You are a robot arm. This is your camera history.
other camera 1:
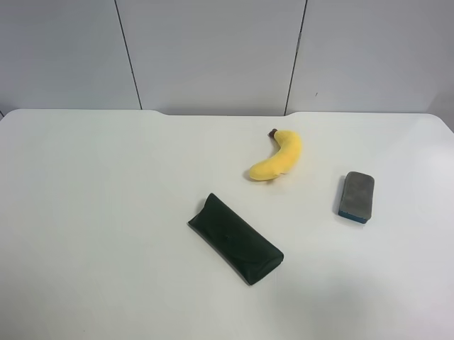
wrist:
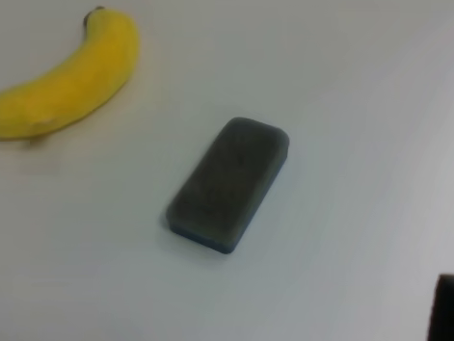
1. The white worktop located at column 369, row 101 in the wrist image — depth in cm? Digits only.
50.8
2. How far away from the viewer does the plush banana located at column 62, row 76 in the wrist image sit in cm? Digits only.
49.2
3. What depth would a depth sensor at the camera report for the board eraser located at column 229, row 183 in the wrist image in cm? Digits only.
43.4
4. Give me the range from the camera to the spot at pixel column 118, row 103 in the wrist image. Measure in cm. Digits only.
51.1
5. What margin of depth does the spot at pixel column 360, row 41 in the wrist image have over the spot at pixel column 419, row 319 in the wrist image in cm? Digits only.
17.2
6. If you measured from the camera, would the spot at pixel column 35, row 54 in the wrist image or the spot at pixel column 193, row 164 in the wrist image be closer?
spot at pixel column 193, row 164 in the wrist image
